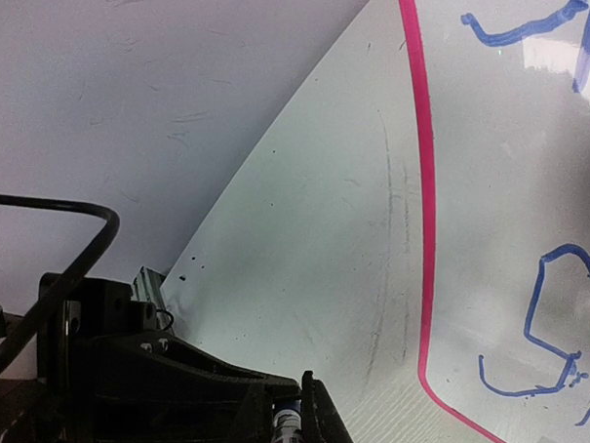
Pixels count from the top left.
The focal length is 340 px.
**Question:** Along the viewing direction, how far away is the surface at column 274, row 310? Reply in plain English.
**Answer:** Seen from the camera, the surface at column 274, row 310 lies at a depth of 35 centimeters.

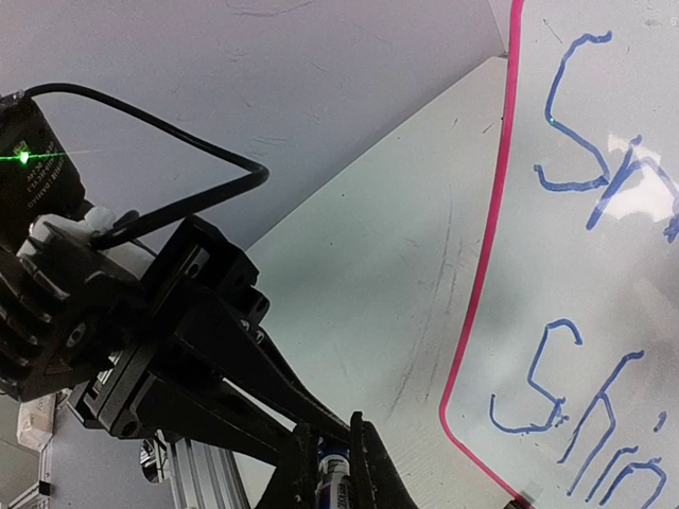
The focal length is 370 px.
**Question:** Along the viewing direction, how far away is the surface at column 271, row 113? Reply in plain English.
**Answer:** Seen from the camera, the surface at column 271, row 113 lies at a depth of 52 centimeters.

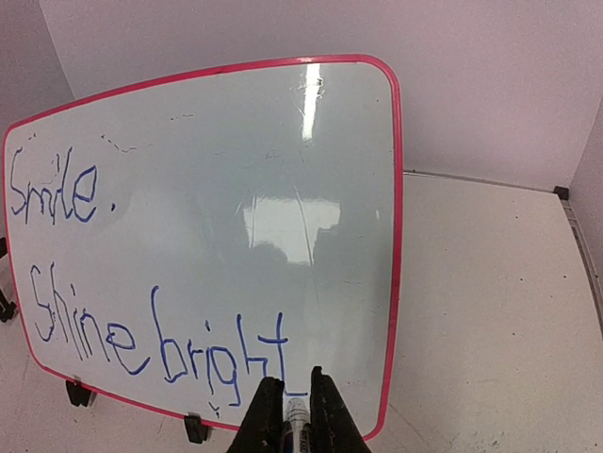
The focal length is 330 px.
**Question:** Along the viewing direction, how far away is the surface at column 242, row 27? Reply in plain English.
**Answer:** Seen from the camera, the surface at column 242, row 27 lies at a depth of 47 centimeters.

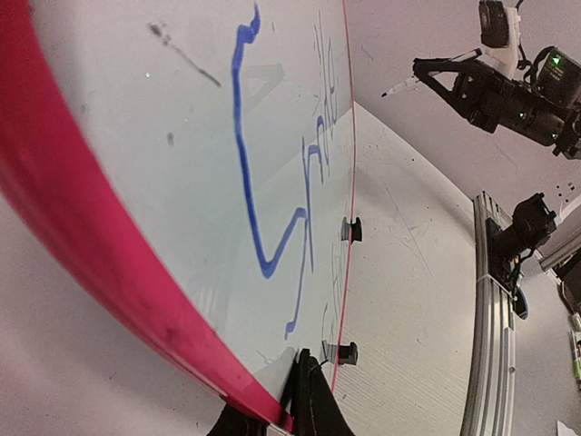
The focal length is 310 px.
**Question:** Along the viewing direction, how far away is the surface at column 272, row 401? Reply in plain English.
**Answer:** Seen from the camera, the surface at column 272, row 401 lies at a depth of 7 centimeters.

